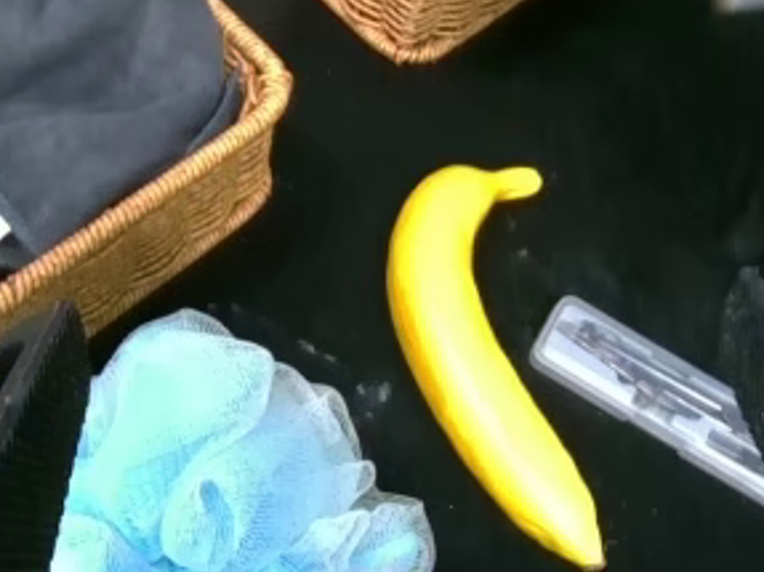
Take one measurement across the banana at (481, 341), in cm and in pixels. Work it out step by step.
Actual size ≈ 15.4 cm
Edge pixels: (452, 169), (512, 520)
Apparent size = sqrt((512 - 452)^2 + (520 - 169)^2) = 356 px
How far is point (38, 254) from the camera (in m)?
0.310
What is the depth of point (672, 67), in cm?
46.9
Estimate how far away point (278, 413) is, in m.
0.241
